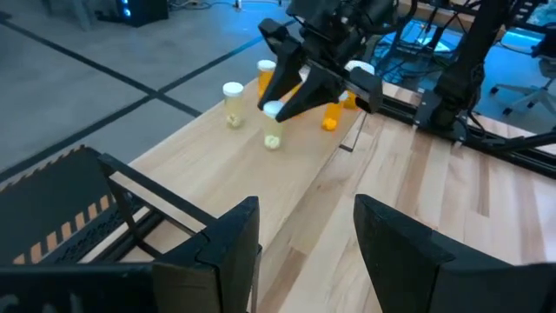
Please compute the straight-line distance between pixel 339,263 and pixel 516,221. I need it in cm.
37.6 centimeters

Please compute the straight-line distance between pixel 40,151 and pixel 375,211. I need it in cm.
214.4 centimeters

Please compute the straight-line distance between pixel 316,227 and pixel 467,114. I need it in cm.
55.7 centimeters

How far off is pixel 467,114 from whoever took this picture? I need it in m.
0.736 meters

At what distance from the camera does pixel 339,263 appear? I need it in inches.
17.0 inches

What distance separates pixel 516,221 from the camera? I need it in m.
0.532 meters

